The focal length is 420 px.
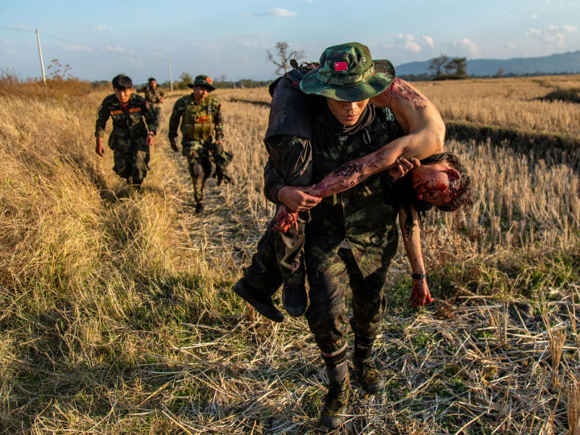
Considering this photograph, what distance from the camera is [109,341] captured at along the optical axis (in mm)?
3255

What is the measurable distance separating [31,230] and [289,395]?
314cm

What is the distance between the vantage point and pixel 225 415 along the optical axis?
265cm

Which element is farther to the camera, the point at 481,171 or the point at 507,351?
the point at 481,171

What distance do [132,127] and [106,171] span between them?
1352mm

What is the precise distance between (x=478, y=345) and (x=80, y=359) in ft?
9.41

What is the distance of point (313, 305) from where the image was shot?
7.42 feet

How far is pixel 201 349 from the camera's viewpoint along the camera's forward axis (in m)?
3.23

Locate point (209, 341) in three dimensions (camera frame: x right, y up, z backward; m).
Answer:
(-0.63, -0.97, -3.34)

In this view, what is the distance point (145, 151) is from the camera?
23.1 feet

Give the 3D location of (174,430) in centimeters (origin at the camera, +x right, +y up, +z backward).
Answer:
(-67, -125, -253)

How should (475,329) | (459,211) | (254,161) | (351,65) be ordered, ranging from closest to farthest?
(351,65) < (475,329) < (459,211) < (254,161)

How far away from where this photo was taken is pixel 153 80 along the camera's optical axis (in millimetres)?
11783

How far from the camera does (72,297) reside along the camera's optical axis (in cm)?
381

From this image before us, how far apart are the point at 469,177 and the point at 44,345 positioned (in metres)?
3.27

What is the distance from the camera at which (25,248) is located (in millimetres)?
4177

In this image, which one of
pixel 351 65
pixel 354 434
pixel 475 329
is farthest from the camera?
pixel 475 329

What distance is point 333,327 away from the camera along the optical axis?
7.43 feet

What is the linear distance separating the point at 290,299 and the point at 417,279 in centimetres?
76

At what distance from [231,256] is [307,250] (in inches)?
102

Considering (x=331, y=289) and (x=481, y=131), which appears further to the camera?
(x=481, y=131)

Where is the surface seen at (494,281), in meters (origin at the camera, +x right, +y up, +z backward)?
(1.80, -0.56, -3.55)

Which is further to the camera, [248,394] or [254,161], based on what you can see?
[254,161]
